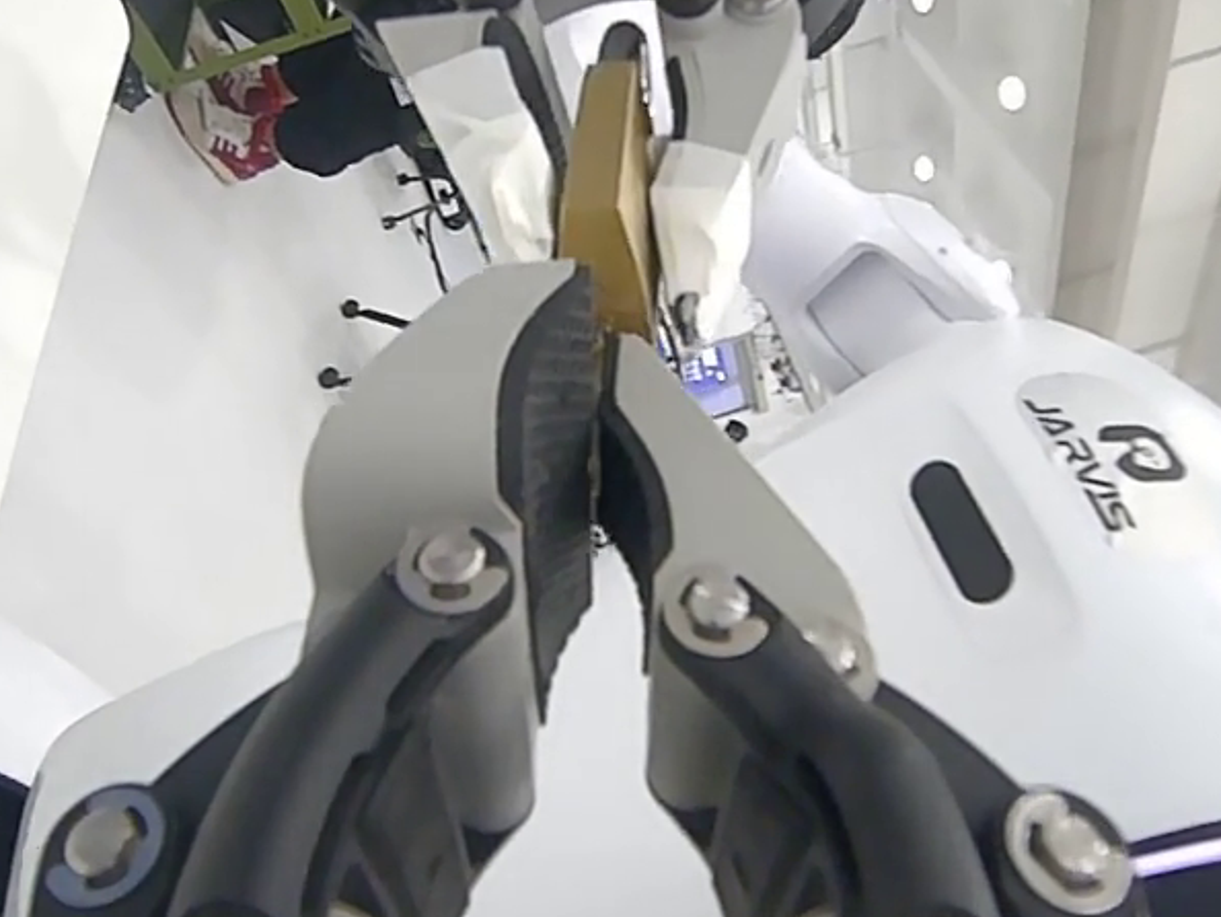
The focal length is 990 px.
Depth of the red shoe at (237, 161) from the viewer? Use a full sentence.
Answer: Seen from the camera, the red shoe at (237, 161) lies at a depth of 2335 mm.
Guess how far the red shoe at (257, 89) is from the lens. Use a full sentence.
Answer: The depth of the red shoe at (257, 89) is 2330 mm.
